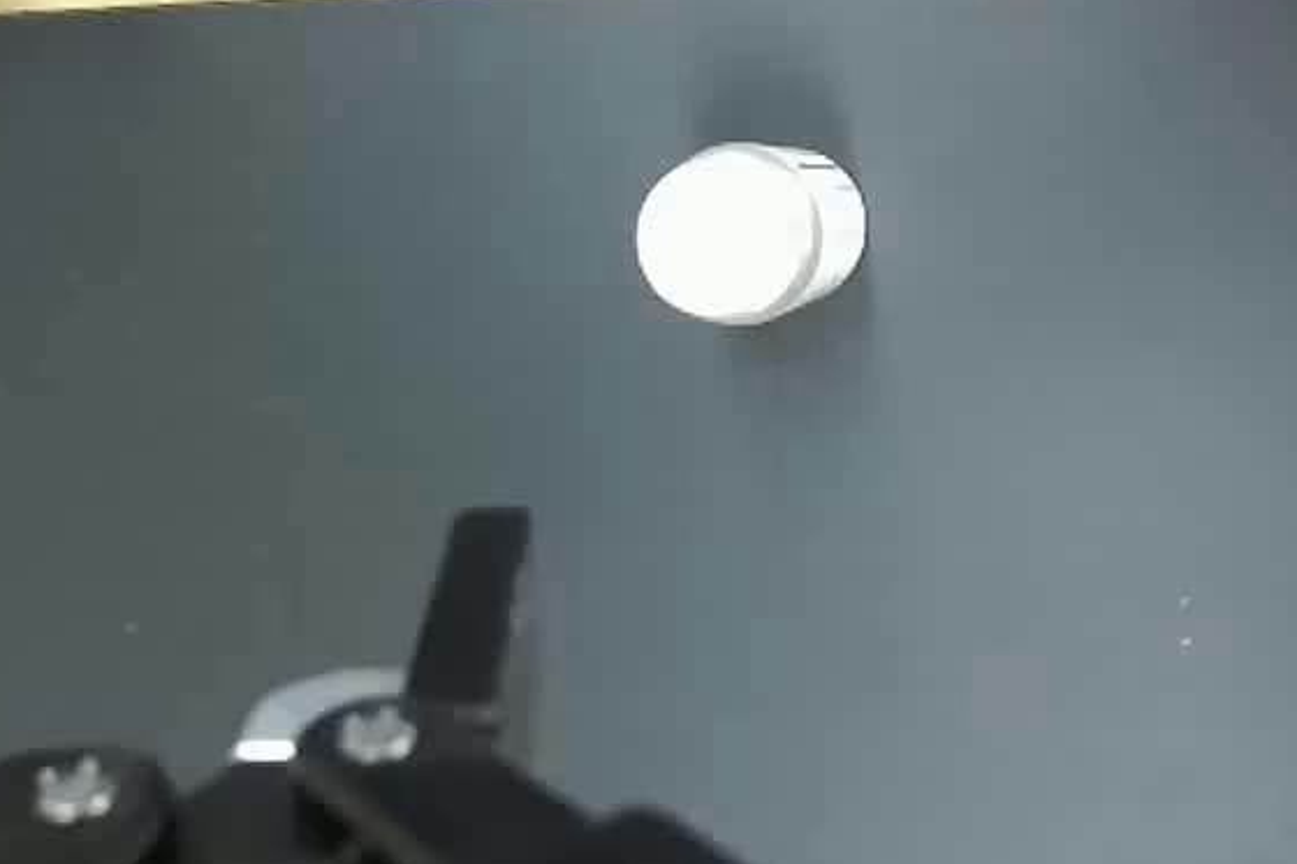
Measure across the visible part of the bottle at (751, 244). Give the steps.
Real size ≈ 4.9 cm
Edges: (751, 142), (751, 325)
Apparent size = 325 - 142 = 183 px
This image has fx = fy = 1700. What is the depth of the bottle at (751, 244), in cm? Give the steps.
Distance = focal length × real size / apparent size = 1700 × 4.9 / 183 = 45.5 cm
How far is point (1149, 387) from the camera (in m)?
0.530
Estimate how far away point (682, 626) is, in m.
0.579
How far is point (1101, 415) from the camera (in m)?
0.535
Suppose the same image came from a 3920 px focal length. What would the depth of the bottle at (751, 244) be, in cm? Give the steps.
Distance = focal length × real size / apparent size = 3920 × 4.9 / 183 = 105.0 cm
